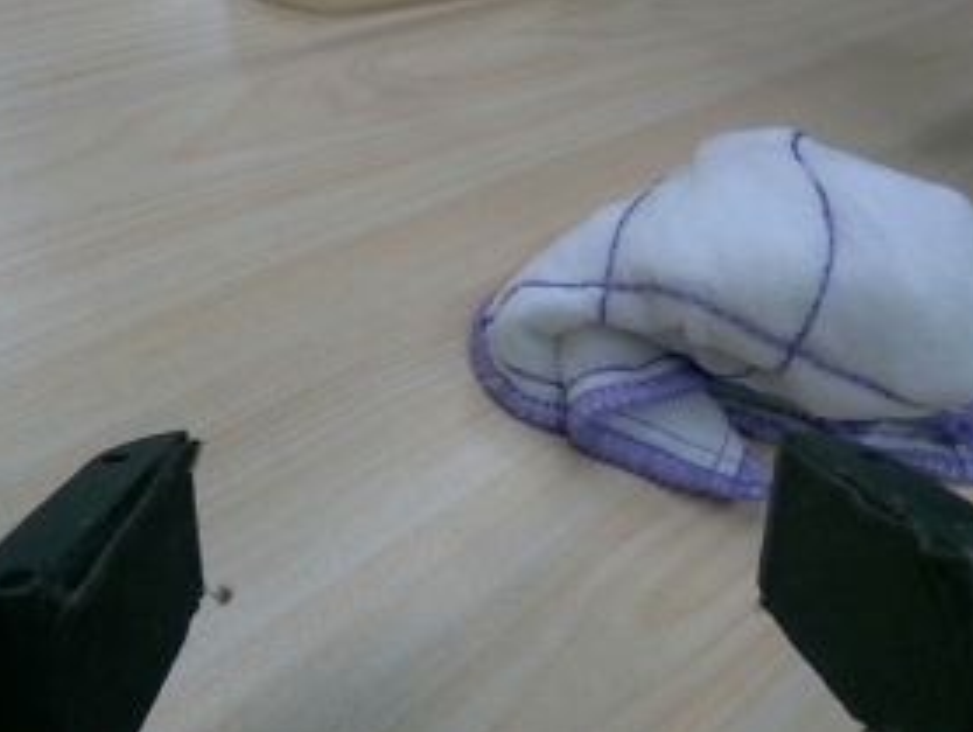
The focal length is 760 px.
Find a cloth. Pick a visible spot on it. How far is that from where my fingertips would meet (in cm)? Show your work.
Where the fingertips would meet: at (488, 467), depth ≈ 11.4 cm
Cloth: at (754, 302), depth ≈ 15.3 cm
Ahead = object depth - fingertip depth = 15.3 - 11.4 = 3.9 cm
Right of the fingertips ≈ 5.7 cm
Down from the fingertips ≈ -3.1 cm
Straight-line distance = sqrt(ahead^2 + right^2 + down^2) = sqrt(3.9^2 + 5.7^2 + (-3.1)^2) = 7.6 cm
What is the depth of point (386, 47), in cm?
27.4
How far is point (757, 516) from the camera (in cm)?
17.3
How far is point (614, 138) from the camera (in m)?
0.262
